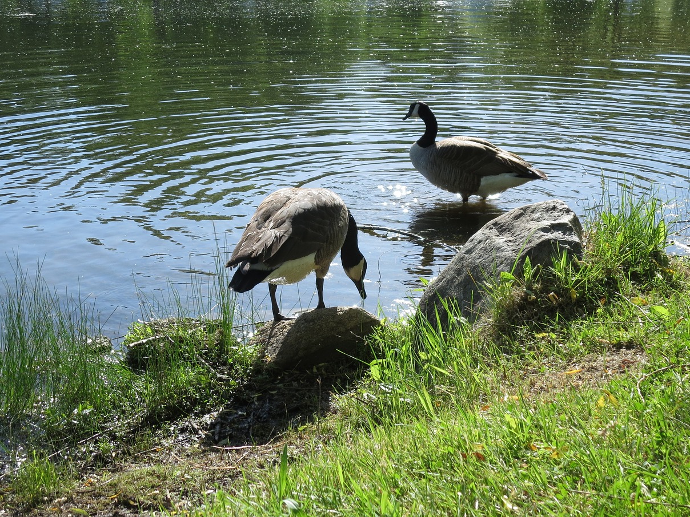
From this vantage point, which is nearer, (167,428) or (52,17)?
(167,428)

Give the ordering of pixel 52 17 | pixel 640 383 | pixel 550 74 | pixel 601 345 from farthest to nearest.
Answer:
pixel 52 17 > pixel 550 74 > pixel 601 345 > pixel 640 383

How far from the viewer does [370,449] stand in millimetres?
3441

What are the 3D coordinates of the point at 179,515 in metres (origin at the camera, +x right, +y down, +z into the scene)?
(-0.86, 1.34, 3.39)

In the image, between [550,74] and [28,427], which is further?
[550,74]

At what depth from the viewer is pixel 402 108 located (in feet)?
50.7

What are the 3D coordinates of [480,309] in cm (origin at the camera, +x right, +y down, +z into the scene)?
(104, 39, 504)

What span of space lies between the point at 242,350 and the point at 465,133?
30.2ft

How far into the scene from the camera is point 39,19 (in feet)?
104

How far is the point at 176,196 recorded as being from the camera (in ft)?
32.7

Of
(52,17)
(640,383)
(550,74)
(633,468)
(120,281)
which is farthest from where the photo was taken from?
(52,17)

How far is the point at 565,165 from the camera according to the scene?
10933 millimetres

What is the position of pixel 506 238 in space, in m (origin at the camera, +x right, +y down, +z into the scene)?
(1.33, -0.16, 5.40)

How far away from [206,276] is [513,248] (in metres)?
3.76

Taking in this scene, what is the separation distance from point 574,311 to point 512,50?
1956 centimetres

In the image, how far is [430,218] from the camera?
954 centimetres

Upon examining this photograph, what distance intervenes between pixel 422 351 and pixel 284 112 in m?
11.2

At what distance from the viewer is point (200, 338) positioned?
18.1 feet

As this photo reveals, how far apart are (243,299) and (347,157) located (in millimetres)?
5278

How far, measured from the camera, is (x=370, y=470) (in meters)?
3.11

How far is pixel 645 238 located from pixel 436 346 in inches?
81.9

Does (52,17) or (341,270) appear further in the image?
(52,17)

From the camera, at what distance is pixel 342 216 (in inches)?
252
